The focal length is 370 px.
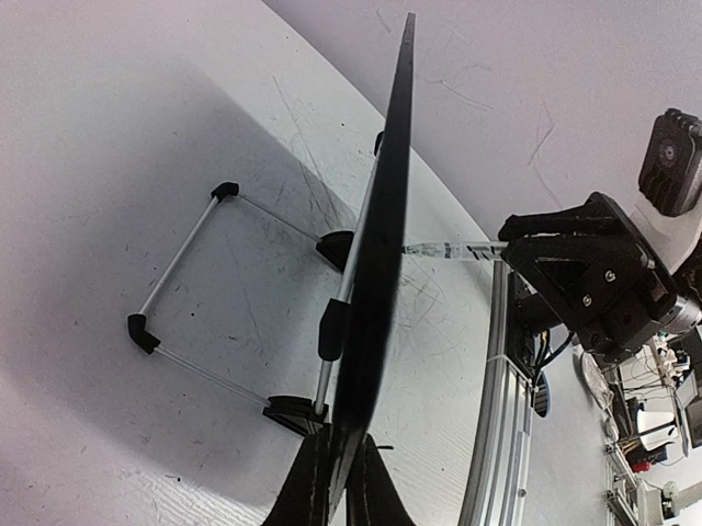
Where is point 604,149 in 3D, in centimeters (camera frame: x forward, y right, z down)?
(50.3, 44.2, -17.9)

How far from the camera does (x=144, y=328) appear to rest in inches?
7.97

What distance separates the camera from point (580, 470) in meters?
0.489

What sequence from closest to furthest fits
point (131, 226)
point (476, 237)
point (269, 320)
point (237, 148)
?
point (131, 226) < point (269, 320) < point (237, 148) < point (476, 237)

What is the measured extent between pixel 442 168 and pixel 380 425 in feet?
1.596

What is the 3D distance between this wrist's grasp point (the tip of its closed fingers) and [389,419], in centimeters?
22.7

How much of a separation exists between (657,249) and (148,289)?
1.033ft

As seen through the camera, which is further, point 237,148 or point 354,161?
point 354,161

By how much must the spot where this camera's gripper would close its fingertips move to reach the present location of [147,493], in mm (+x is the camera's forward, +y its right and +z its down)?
(62, -106, 78)

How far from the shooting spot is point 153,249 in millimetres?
231

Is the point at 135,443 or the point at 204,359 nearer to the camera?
the point at 135,443

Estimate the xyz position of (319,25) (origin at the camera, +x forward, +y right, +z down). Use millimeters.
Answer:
(573, -39, -406)

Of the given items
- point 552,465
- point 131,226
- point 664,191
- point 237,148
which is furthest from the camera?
point 552,465

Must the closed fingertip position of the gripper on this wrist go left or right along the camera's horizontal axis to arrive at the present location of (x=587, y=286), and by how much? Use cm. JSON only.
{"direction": "right", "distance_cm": 14.3}

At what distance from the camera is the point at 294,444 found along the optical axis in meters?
0.231

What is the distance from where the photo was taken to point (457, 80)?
1.793 feet

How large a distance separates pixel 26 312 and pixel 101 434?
79 mm

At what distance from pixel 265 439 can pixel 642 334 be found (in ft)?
0.796

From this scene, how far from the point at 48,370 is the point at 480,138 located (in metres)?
0.641

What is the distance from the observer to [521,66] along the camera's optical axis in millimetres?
492

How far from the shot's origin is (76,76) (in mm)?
239

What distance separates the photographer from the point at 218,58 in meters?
0.380

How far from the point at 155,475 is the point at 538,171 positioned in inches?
26.03

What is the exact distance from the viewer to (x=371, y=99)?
61.9 cm

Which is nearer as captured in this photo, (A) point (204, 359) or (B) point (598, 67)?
(A) point (204, 359)

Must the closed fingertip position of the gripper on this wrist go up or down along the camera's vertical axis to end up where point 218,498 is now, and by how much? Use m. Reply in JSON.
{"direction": "down", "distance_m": 0.091}

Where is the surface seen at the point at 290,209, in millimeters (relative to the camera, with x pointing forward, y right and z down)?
(340, -47, -43)
